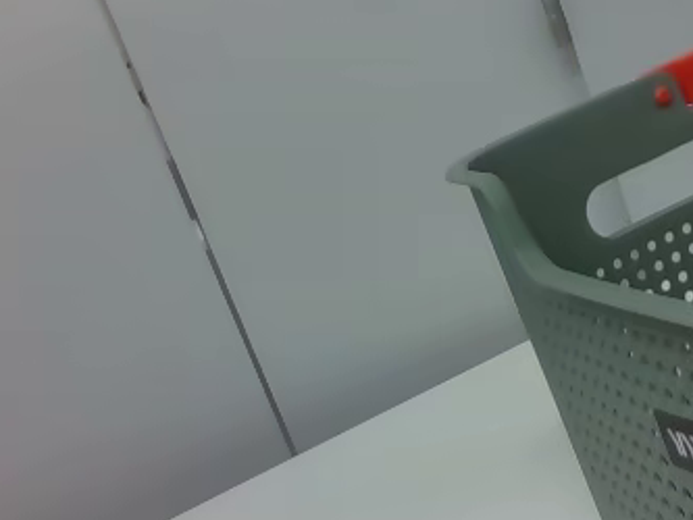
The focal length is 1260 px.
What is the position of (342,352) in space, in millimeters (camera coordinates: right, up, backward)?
(-3, -68, -921)

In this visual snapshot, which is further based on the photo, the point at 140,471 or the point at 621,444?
the point at 140,471

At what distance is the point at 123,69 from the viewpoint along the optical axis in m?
0.849

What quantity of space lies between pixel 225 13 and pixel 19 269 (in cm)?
21.9

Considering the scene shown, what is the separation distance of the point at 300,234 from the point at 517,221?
42.8 cm

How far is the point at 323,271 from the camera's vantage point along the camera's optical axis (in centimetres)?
90.6

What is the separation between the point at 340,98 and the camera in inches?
34.80

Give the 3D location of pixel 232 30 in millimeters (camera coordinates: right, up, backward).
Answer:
(-77, 156, -859)

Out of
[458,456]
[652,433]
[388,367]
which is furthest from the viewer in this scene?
[388,367]

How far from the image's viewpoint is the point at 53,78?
0.840m

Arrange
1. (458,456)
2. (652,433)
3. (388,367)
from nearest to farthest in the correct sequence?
(652,433)
(458,456)
(388,367)

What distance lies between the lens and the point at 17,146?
0.844 m

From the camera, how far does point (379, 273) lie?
91.5 centimetres

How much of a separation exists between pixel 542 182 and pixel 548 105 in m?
0.368

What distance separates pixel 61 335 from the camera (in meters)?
0.875

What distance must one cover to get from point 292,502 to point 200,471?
13.7 cm

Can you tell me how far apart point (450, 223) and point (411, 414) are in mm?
149

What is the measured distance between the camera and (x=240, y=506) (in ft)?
2.719

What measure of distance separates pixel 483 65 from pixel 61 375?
0.366 metres

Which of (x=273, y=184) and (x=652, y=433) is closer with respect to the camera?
(x=652, y=433)

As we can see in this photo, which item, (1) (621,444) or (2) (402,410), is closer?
(1) (621,444)

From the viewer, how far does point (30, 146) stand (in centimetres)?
84.6

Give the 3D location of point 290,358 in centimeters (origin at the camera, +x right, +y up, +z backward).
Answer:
(-4.0, -7.1, -91.3)
